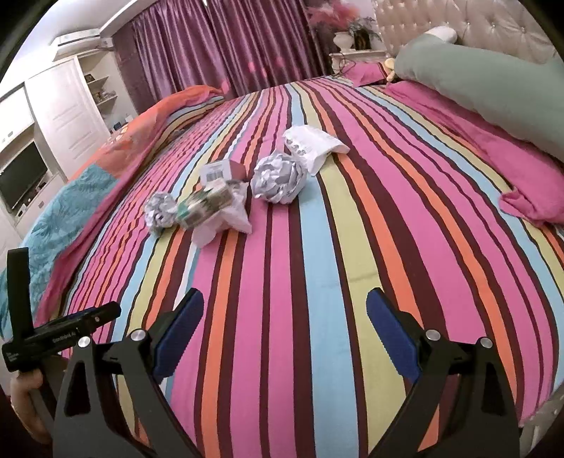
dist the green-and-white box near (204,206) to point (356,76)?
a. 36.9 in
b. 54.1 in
a
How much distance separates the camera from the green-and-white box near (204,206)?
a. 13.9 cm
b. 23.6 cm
b
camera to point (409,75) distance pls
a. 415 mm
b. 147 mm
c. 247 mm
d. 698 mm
a
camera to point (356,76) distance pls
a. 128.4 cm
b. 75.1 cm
b
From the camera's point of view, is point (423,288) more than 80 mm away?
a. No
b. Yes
b
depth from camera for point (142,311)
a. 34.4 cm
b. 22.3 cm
b
